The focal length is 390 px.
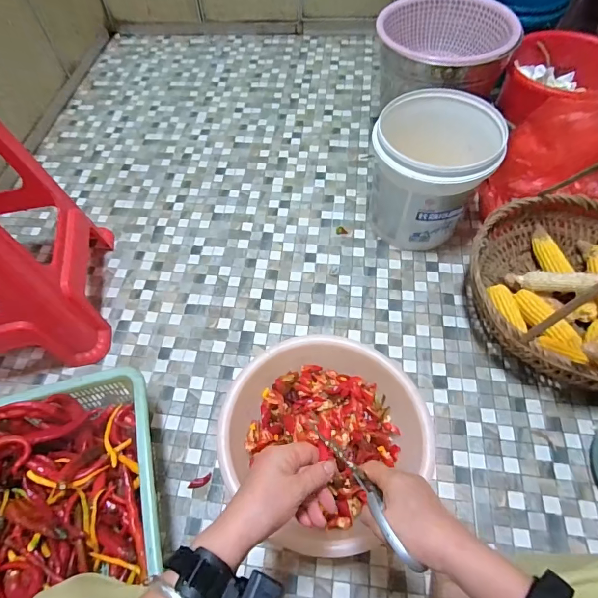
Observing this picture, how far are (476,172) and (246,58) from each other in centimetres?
104.7

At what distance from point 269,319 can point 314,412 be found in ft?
0.877

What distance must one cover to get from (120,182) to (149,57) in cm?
64.1

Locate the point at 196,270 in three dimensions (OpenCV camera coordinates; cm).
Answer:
(-25.8, -7.1, 97.5)

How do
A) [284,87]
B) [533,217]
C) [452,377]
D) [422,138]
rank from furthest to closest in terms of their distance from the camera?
[284,87]
[422,138]
[533,217]
[452,377]

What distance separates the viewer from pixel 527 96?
95.7 centimetres

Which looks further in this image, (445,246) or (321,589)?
(445,246)

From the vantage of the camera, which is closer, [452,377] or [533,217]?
[452,377]

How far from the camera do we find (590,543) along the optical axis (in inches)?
25.85

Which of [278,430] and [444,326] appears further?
[444,326]

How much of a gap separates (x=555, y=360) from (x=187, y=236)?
855mm

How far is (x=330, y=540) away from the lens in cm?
60.3

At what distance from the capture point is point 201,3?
1433mm

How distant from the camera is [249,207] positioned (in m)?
1.078

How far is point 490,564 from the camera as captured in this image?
32.0cm

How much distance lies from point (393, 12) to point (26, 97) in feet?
3.488

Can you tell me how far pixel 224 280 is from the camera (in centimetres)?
96.1

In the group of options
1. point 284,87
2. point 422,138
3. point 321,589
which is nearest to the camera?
point 321,589

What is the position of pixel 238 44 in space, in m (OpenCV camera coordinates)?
(-0.227, -0.945, 1.504)

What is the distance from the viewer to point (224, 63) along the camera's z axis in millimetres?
1439

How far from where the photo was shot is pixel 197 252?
1.003m

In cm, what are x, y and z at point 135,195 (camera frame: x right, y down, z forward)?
(-46.7, -29.3, 111.5)

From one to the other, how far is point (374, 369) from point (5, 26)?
4.427 ft
